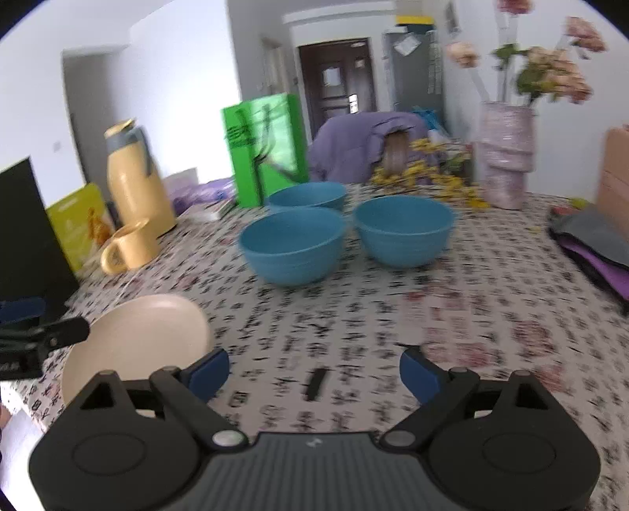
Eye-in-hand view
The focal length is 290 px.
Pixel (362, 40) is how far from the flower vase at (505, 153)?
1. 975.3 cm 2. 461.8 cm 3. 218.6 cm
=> 2
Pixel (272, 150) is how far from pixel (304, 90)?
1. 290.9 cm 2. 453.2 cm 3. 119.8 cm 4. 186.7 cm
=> 2
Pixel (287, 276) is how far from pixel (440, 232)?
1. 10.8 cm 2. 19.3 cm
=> 2
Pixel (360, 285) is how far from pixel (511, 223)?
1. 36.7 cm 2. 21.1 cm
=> 1
